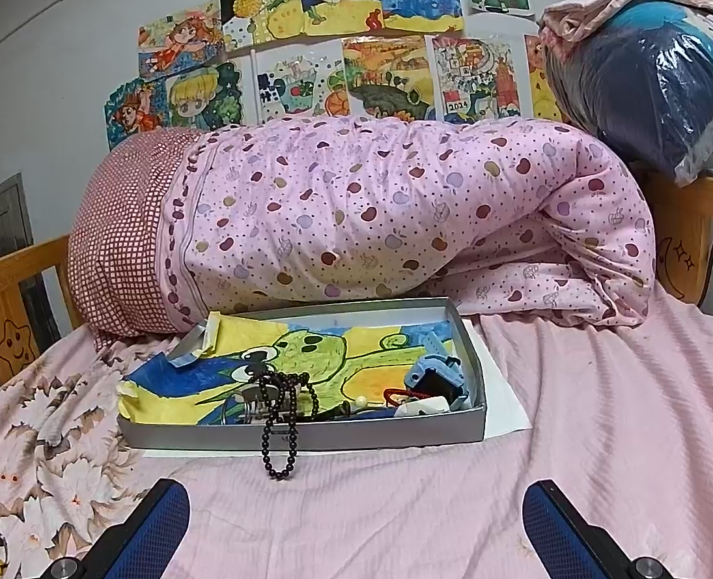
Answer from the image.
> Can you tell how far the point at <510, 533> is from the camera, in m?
0.195 m
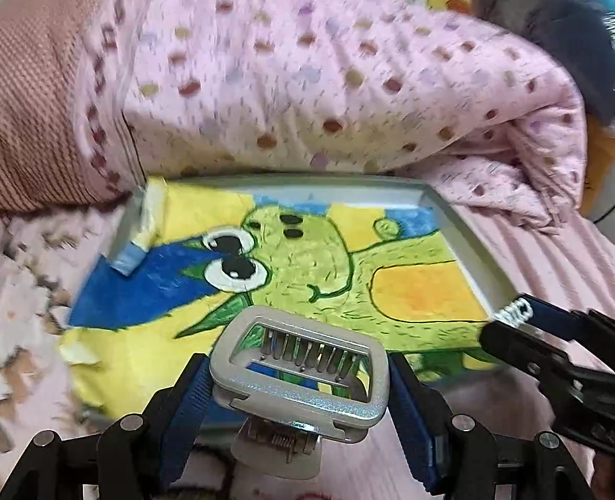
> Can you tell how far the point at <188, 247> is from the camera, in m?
0.288 m
